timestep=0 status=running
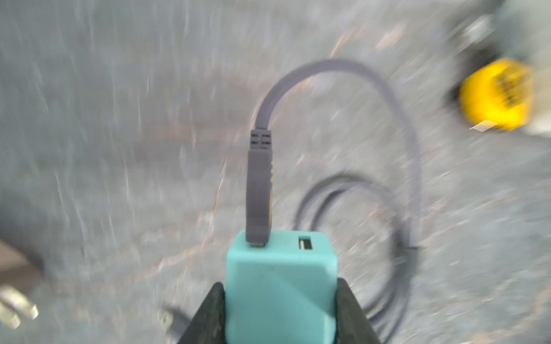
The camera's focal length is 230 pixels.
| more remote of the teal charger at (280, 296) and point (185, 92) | Point (185, 92). |
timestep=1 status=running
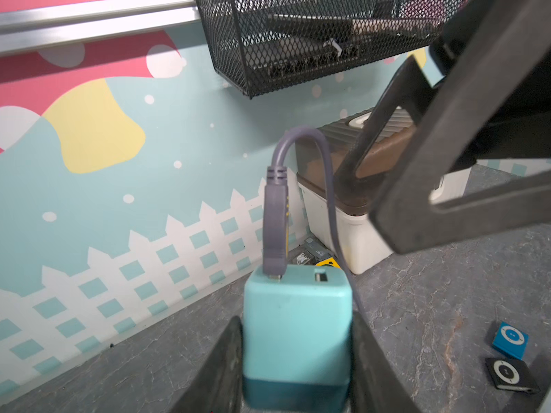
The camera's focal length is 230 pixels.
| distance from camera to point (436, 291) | 360mm. |
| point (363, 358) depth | 70mm. |
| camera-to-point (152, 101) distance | 348mm. |
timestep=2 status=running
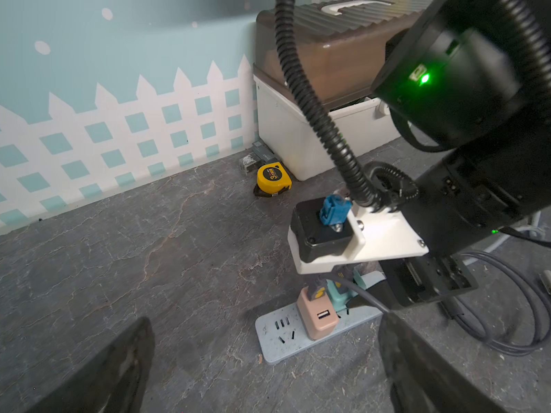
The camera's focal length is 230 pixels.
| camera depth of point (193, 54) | 368mm. |
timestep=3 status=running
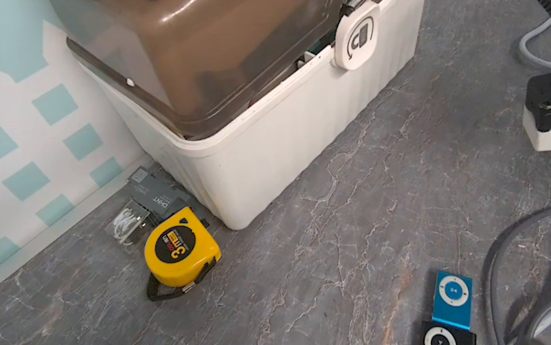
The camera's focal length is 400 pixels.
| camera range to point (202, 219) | 398mm. |
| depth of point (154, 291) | 365mm. |
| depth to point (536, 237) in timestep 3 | 341mm. |
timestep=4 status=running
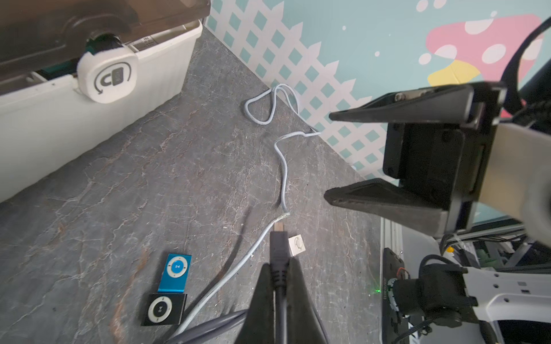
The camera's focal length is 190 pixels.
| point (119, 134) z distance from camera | 281mm. |
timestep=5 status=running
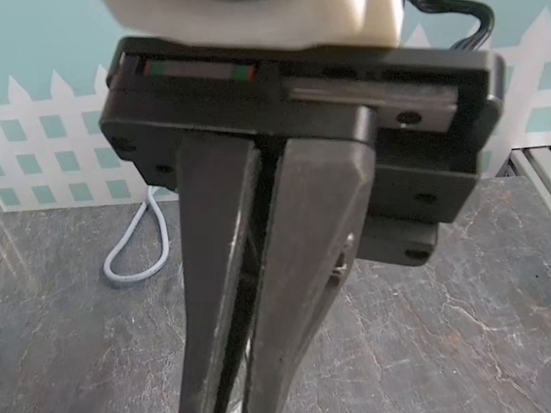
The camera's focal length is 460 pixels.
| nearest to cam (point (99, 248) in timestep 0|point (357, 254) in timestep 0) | Point (99, 248) in timestep 0. |
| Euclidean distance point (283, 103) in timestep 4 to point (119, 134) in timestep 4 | 382mm. |
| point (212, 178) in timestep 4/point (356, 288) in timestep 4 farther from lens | Point (356, 288) in timestep 4. |
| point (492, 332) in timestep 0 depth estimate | 220mm. |
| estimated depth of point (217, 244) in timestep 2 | 350mm. |
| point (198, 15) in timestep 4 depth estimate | 251mm. |
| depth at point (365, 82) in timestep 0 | 232mm. |
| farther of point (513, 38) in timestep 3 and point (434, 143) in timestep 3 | Point (513, 38) in timestep 3. |
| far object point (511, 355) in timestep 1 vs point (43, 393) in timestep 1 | Point (43, 393) in timestep 1. |
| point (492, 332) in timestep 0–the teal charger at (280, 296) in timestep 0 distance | 264mm. |
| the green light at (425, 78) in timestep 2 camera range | 111mm. |
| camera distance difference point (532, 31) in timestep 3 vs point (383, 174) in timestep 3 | 76mm. |
